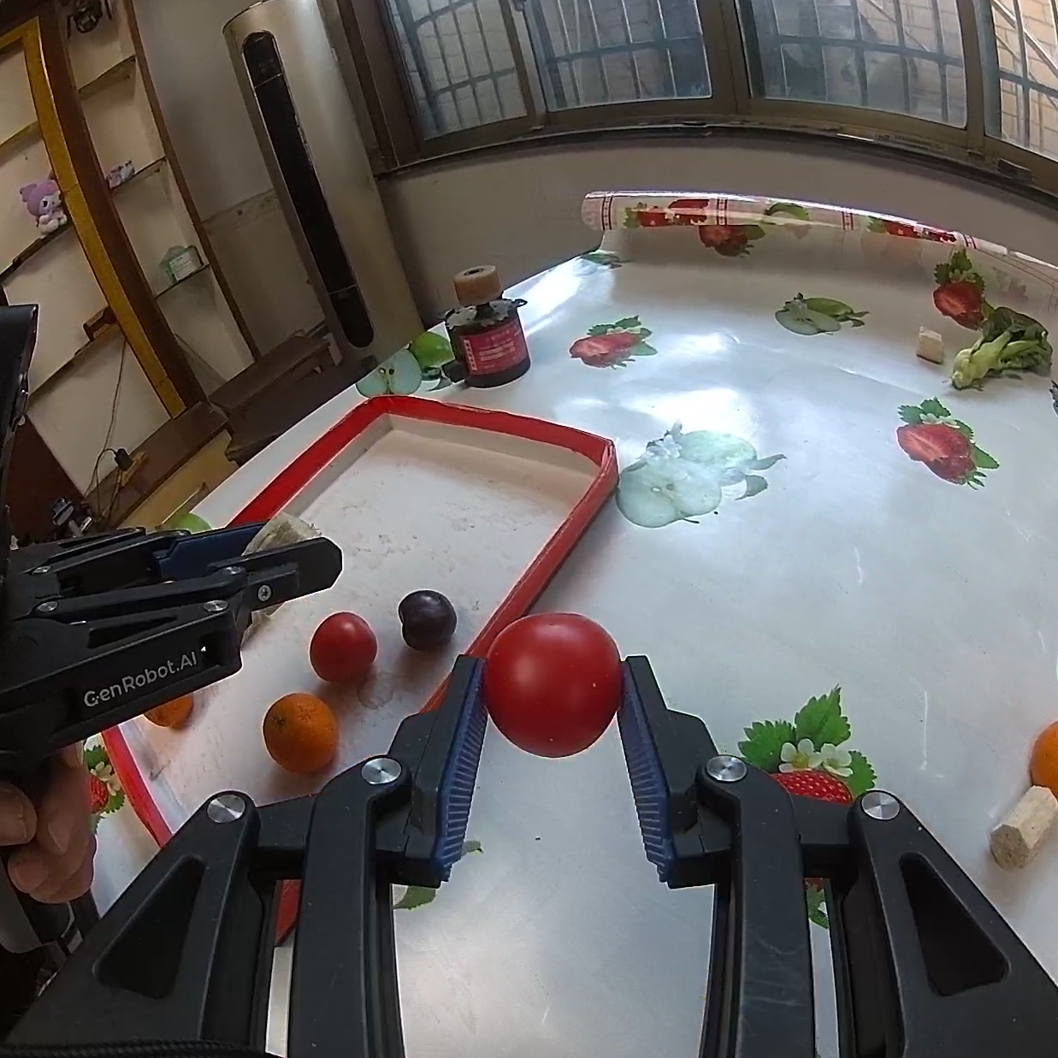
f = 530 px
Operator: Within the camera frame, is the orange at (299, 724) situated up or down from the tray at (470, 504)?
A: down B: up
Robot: A
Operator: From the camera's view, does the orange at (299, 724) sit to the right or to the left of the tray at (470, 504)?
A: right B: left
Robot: B
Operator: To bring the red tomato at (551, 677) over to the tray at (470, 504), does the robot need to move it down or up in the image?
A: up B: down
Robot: A
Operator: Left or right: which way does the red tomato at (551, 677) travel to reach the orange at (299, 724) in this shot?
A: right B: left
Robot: B
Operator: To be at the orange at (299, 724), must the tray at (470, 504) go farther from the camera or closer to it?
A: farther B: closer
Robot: B
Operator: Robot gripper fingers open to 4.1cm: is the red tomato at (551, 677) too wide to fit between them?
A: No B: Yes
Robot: A
